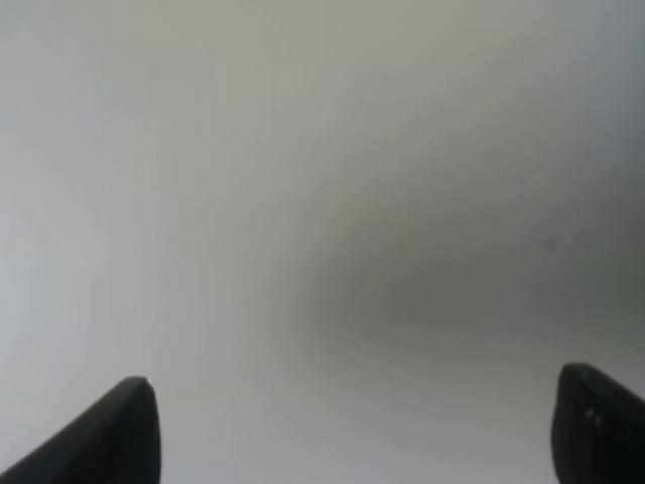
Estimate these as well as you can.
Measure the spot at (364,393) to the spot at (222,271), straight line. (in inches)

2.1in

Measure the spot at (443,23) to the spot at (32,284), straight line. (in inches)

5.2in

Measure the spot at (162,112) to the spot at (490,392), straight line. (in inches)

4.7in

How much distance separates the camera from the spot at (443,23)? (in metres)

0.154m

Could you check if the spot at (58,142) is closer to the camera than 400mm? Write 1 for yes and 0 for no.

1

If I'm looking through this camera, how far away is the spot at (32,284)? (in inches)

6.8in

